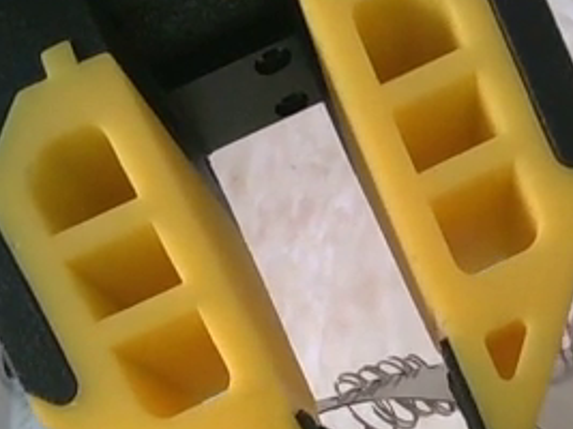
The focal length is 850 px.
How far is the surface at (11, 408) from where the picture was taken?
53.1 centimetres, roughly.
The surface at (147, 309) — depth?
Roughly 9.4 centimetres from the viewpoint.
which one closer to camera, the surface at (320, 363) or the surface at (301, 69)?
The closer one is the surface at (301, 69).
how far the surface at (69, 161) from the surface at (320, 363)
My estimate is 23.4 centimetres.
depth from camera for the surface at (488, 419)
Its depth is about 9.2 centimetres.
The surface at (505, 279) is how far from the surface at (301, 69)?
Roughly 6.7 centimetres.
